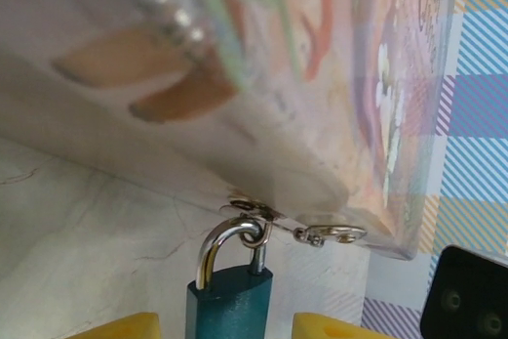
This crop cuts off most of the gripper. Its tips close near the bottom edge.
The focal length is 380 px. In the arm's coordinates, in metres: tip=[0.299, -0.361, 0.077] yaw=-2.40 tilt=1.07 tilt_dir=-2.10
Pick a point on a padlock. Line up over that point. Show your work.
Padlock: pixel (229, 315)
Spot straight below the gripper: (200, 323)
Gap right in the picture ~ 0.006 m
Gap up in the picture ~ 0.000 m
Picture right, in the arm's axes = (cos(yaw), sin(yaw)) = (cos(-2.40), sin(-2.40)) = (-0.737, -0.675)
Picture up, in the arm's axes = (-sin(yaw), cos(yaw)) = (0.675, -0.737)
Move = gap right * picture right + gap up * picture up = 0.006 * (-0.737, -0.675) + 0.000 * (0.675, -0.737) = (-0.004, -0.004) m
New position = tip + move = (0.299, -0.361) + (-0.004, -0.004) = (0.295, -0.365) m
Length of the move = sqrt((-0.004)**2 + (-0.004)**2) = 0.006 m
Lined up before the move (within 0.02 m)? 0.006 < 0.02, so yes
